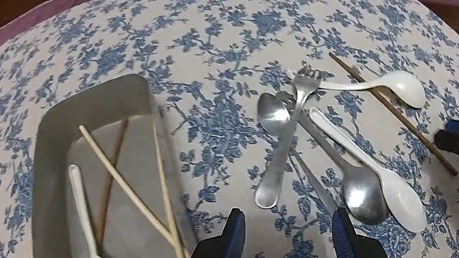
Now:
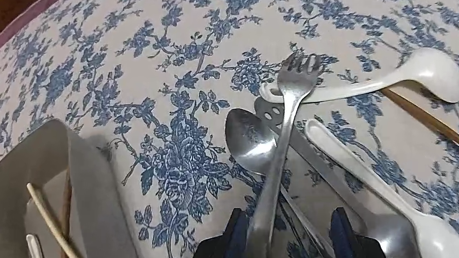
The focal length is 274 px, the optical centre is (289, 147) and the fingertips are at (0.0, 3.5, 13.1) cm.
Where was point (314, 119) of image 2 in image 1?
[315, 108]
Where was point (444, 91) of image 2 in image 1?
[410, 99]
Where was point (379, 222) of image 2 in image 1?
[357, 174]
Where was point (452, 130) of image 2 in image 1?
[412, 126]
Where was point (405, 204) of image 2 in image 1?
[374, 163]
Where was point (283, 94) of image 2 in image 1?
[296, 90]
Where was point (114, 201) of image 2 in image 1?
[164, 144]
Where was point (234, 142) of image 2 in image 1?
[263, 114]
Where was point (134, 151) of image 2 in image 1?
[183, 113]
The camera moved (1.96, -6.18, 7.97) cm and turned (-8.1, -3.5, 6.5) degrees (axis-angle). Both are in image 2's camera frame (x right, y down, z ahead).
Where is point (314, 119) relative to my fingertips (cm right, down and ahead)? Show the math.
In image 1: (315, 108)
Lens distortion: small
Without the rotation = (315, 108) rotated by (8.1, 3.5, -6.5) degrees = (326, 63)
Disparity in y = 63 − 119 = -56 px
Pixels from centre = 63 − 147 = -84 px
Depth = (focal length × move down − pixels from centre × move ahead) / disparity = (274 × (-6.18) − (-84) × 7.97) / (-56) = (-1693.32 − (-669.48)) / (-56) = -1023.84 / (-56) = 18.3 cm
Right of the camera = (x − centre x) × depth / focal length = (314 − 289) × 18.3 / 274 = 1.7 cm
Down from the camera = (y − centre y) × depth / focal length = (119 − 147) × 18.3 / 274 = -1.9 cm
From the fingertips = (right, down, depth) − fingertips = (1.7, -1.9, 18.3) − (0.0, 3.5, 13.1) = (1.7, -5.4, 5.2) cm
If I closed now, would that point be between the fingertips? no
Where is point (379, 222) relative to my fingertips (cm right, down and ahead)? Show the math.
In image 1: (357, 174)
Lens distortion: small
Without the rotation = (357, 174) rotated by (8.1, 3.5, -6.5) degrees = (375, 126)
Disparity in y = 126 − 222 = -96 px
Pixels from centre = 126 − 147 = -21 px
Depth = (focal length × move down − pixels from centre × move ahead) / disparity = (274 × (-6.18) − (-21) × 7.97) / (-96) = (-1693.32 − (-167.37)) / (-96) = -1525.95 / (-96) = 15.9 cm
Right of the camera ≈ 5.5 cm
Down from the camera ≈ 4.6 cm
From the fingertips = (right, down, depth) − fingertips = (5.5, 4.6, 15.9) − (0.0, 3.5, 13.1) = (5.5, 1.1, 2.8) cm
If I closed now, would that point be between the fingertips? no
